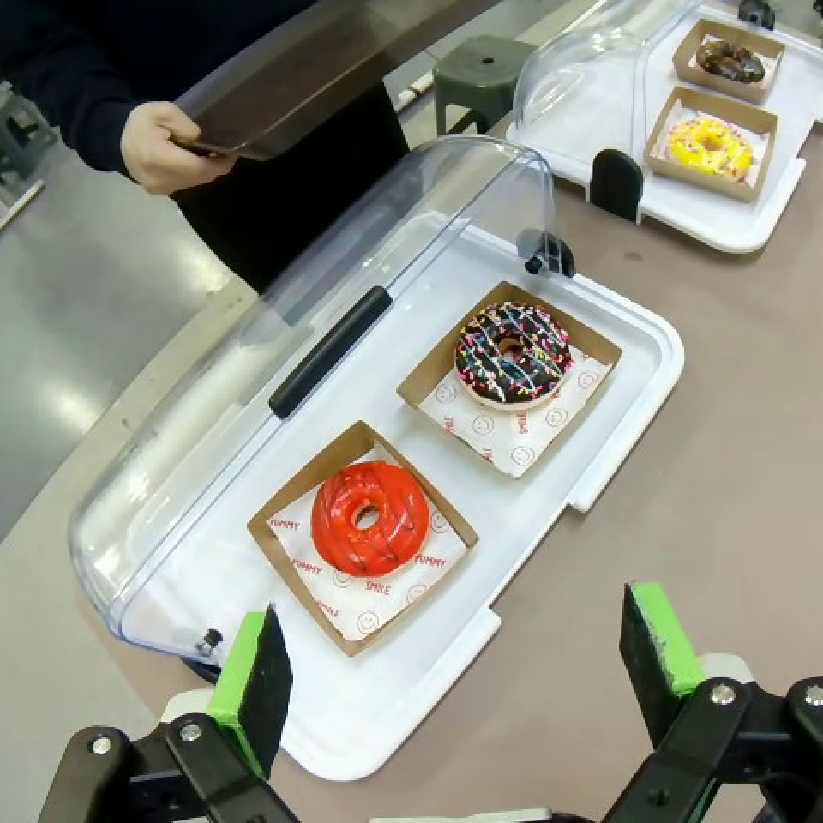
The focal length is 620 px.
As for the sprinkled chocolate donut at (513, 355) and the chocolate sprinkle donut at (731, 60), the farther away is the chocolate sprinkle donut.
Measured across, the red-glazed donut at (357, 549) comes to 0.089 metres.
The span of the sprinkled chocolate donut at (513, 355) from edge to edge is 0.088 metres.
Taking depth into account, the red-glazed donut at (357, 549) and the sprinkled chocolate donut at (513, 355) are 0.197 metres apart.
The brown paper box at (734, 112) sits 0.600 metres from the camera.
